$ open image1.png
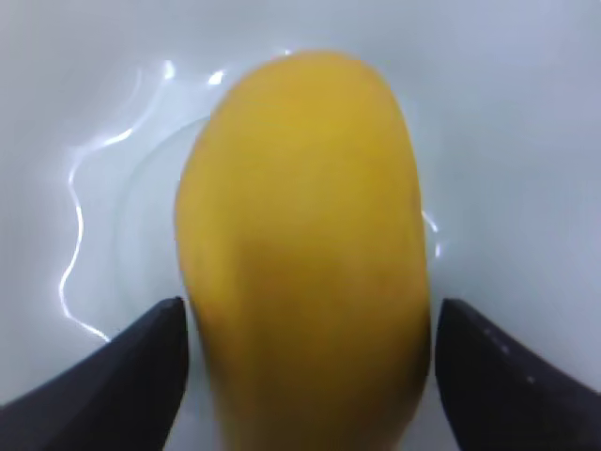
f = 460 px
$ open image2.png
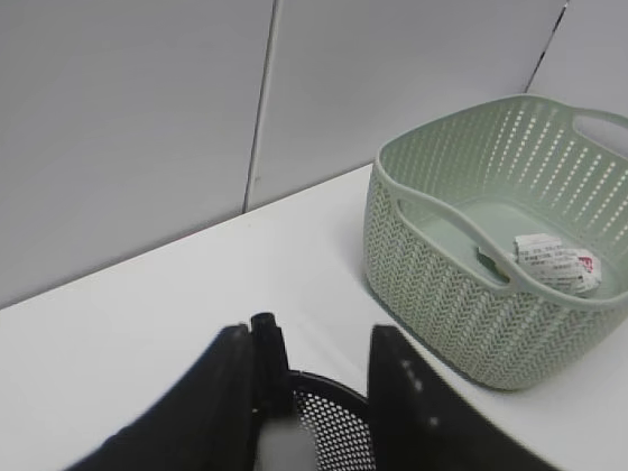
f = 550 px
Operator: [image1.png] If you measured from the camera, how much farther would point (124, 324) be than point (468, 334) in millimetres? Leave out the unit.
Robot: 48
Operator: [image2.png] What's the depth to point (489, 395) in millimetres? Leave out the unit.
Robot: 310
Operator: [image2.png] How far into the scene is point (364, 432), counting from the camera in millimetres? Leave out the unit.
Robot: 175
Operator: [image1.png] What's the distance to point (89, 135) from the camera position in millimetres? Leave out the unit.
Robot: 146
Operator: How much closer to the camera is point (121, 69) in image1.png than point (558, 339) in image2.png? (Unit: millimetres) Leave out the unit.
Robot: 126
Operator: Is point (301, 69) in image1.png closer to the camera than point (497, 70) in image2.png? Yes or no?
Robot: yes
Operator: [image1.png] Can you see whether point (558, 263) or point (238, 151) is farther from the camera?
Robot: point (558, 263)
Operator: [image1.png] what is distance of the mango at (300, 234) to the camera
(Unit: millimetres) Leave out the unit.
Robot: 92
